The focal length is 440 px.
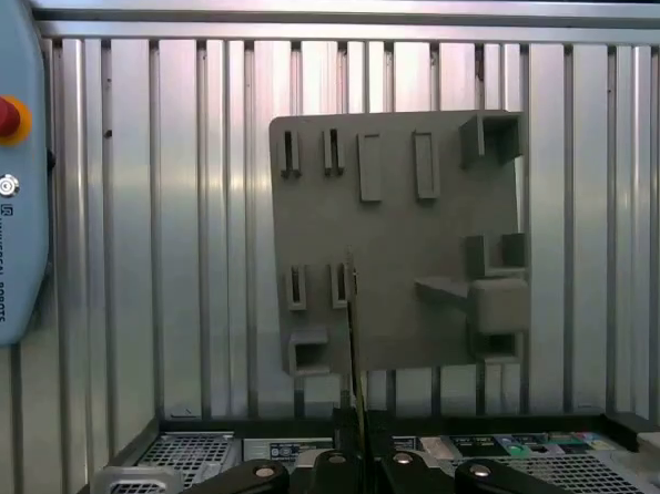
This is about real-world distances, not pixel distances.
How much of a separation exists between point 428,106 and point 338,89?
7.9 centimetres

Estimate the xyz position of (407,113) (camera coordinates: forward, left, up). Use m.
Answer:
(0.374, -0.066, 0.113)

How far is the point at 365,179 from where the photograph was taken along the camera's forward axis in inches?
14.17

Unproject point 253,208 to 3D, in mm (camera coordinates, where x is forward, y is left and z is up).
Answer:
(376, 65, 32)

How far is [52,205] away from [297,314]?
0.224 metres

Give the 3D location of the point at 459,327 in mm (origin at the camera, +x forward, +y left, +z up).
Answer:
(372, -110, -69)

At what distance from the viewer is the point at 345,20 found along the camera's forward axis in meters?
0.385

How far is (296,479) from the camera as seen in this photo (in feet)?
0.356

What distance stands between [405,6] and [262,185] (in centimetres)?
19.7

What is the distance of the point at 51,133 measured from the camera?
36.8 centimetres

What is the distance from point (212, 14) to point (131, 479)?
0.355 metres

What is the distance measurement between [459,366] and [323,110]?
9.84 inches

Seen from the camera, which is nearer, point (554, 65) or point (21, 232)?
point (21, 232)

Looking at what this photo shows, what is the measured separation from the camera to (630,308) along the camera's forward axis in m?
0.384

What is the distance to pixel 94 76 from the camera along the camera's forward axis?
1.220ft

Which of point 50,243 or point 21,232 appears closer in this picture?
point 21,232

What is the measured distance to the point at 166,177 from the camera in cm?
37.2

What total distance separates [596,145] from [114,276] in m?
0.432

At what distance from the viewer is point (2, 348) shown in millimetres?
364

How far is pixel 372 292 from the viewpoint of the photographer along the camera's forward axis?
1.211ft
